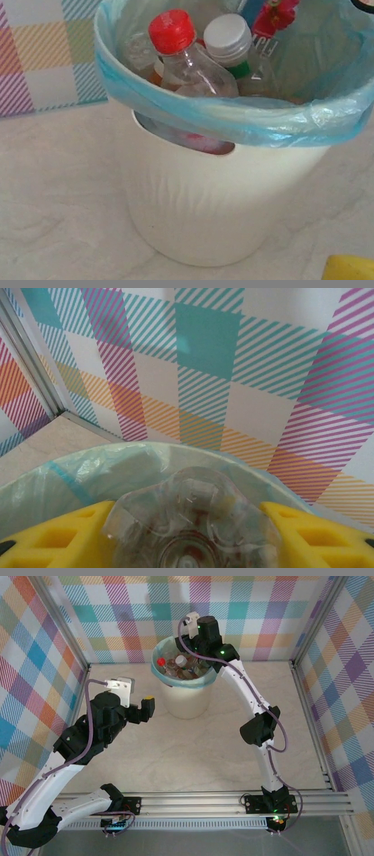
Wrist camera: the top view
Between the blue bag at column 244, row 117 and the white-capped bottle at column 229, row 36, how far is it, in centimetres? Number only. 10.8
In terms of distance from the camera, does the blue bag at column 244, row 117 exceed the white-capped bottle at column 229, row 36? No
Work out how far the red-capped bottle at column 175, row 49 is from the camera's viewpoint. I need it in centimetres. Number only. 25.1
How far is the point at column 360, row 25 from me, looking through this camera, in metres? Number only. 0.352
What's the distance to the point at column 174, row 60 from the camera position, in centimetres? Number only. 26.1
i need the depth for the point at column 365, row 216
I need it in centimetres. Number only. 55.7
